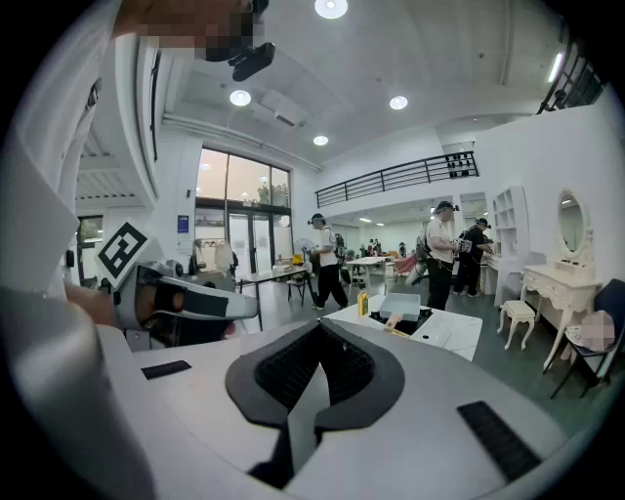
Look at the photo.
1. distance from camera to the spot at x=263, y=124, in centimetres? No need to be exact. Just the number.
342
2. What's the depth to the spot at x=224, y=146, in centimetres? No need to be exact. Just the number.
337
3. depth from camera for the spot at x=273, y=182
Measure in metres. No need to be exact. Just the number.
4.82
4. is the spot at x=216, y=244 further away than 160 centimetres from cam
Yes
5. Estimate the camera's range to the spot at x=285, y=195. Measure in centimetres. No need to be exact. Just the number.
518
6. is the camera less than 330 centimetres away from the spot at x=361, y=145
No
